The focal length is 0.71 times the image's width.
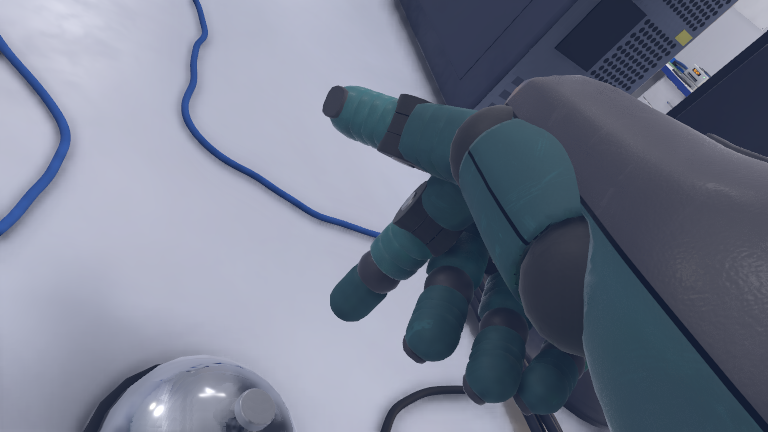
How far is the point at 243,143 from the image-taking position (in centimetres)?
38.7

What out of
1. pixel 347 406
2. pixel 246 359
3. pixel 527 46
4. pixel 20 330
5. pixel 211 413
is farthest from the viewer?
pixel 527 46

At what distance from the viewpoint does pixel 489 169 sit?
10.4 cm

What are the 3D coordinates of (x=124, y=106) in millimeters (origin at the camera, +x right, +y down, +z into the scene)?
(-158, -67, 337)

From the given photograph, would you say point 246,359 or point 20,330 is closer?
point 20,330

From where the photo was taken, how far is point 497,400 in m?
0.136

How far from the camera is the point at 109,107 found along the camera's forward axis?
0.329 metres

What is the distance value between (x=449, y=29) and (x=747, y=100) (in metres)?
0.343

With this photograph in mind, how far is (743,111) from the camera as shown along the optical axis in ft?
1.557

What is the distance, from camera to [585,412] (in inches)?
16.64

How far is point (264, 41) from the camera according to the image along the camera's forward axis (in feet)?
1.642

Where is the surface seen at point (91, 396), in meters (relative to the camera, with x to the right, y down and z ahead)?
(-0.117, 0.072, 0.221)

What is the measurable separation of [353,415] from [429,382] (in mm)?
70

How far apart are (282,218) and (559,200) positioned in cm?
29.1

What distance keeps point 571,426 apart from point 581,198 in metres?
0.384

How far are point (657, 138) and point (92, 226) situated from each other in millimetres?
263

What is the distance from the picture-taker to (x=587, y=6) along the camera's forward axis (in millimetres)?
554

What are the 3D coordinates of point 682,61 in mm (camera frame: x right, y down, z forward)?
(2152, -1114, 3978)

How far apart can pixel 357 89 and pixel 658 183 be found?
0.331 feet

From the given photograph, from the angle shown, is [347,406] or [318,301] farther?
[318,301]

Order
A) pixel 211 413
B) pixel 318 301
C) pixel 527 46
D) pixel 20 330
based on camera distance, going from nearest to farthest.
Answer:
pixel 211 413 < pixel 20 330 < pixel 318 301 < pixel 527 46

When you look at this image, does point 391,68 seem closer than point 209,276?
No

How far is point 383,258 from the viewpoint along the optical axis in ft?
0.517
